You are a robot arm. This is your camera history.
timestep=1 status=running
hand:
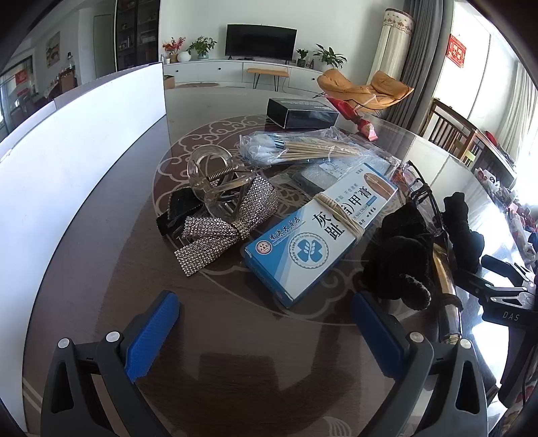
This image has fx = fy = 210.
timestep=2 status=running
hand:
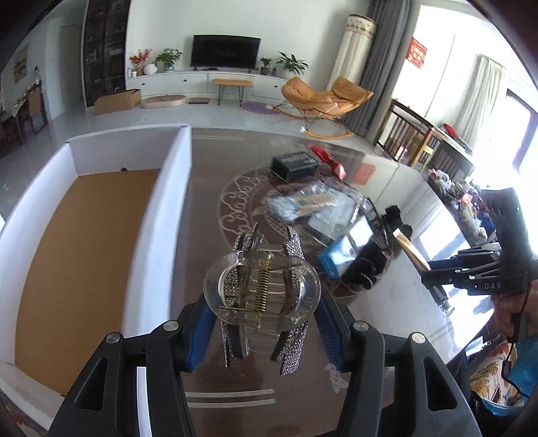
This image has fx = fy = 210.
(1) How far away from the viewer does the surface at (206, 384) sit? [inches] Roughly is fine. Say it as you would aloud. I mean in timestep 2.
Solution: Seven inches.
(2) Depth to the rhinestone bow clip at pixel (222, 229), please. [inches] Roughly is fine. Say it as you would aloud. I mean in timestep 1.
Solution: Five inches.
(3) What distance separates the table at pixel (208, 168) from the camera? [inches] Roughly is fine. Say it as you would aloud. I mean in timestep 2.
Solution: Seventeen inches.
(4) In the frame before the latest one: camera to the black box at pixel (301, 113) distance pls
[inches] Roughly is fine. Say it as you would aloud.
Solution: Ten inches.
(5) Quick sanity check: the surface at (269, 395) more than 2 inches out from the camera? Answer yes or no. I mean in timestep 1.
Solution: Yes.
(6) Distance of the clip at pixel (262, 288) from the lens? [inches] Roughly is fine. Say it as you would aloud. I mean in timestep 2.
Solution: Four inches.
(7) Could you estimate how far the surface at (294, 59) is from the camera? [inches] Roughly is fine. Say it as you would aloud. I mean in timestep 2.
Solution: Eighty inches.
